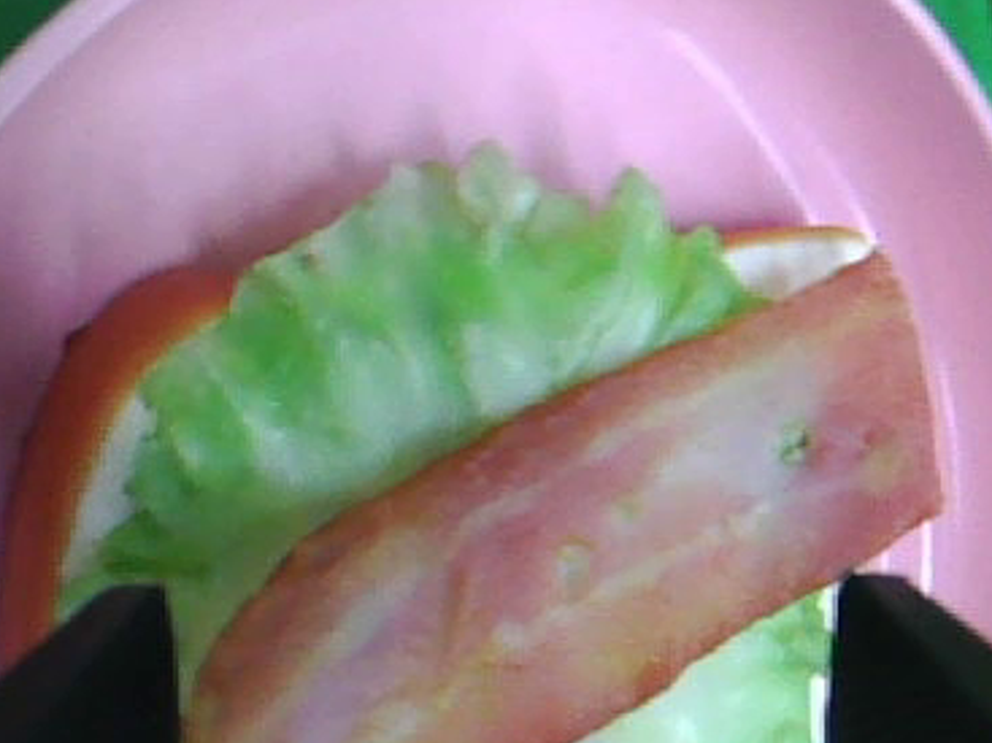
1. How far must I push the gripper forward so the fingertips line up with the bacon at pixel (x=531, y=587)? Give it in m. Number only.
0.039
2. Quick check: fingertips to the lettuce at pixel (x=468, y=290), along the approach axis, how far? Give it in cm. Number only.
5.2
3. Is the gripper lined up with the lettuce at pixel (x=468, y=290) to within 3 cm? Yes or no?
yes
